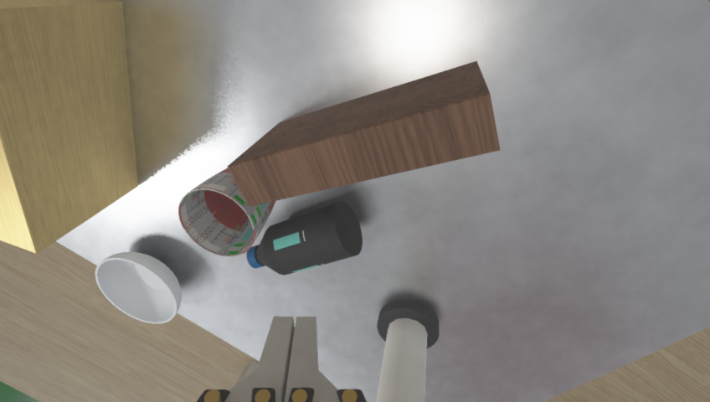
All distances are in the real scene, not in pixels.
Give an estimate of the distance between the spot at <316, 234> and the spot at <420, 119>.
About 0.204 m
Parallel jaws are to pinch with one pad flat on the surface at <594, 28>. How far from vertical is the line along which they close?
About 0°
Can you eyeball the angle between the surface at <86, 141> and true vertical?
About 0°
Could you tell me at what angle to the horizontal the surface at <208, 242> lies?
About 88°
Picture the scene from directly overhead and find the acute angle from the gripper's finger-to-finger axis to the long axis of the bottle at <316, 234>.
About 29°
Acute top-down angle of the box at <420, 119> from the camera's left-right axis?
About 20°
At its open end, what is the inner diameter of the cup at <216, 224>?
About 0.081 m
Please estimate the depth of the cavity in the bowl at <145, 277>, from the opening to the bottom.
About 0.042 m
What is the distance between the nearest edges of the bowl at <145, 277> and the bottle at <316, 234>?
About 0.162 m
